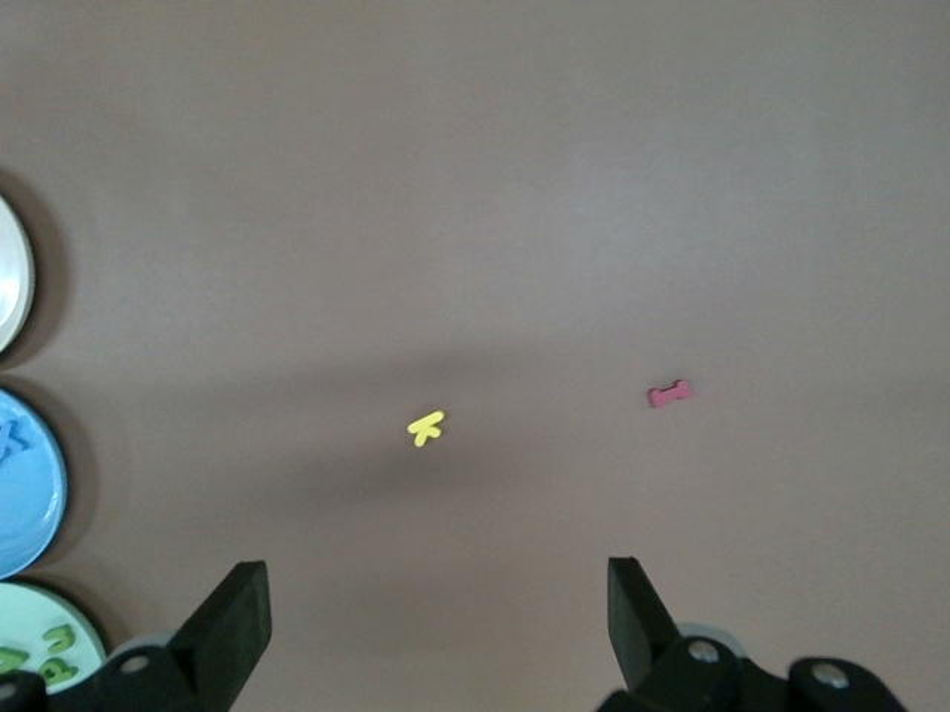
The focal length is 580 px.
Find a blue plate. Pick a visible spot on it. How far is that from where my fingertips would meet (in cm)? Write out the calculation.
Where the fingertips would meet: at (440, 567), depth ≈ 16.4 cm
Blue plate: at (31, 459), depth ≈ 54.3 cm
Forward = object depth - fingertip depth = 54.3 - 16.4 = 37.9 cm
Right of the fingertips ≈ -41.5 cm
Down from the fingertips ≈ 3.6 cm
Distance = √(forward² + right² + down²) = √(37.9² + (-41.5)² + 3.6²) = 56.3 cm
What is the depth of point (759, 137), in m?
0.461
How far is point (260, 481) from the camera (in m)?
0.533
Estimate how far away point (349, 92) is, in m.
0.483
